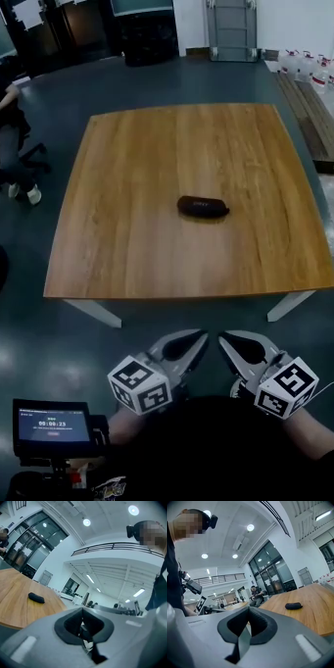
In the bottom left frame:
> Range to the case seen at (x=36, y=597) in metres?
0.31
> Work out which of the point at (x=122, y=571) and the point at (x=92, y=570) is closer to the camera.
point at (x=122, y=571)
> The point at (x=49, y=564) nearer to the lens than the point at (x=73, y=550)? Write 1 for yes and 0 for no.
1
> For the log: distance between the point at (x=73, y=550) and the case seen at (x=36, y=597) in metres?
4.26
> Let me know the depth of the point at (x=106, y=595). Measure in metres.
5.21
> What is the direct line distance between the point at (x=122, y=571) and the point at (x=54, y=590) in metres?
4.01
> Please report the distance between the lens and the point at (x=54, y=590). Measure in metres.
3.14
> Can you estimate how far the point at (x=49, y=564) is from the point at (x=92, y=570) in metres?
2.70
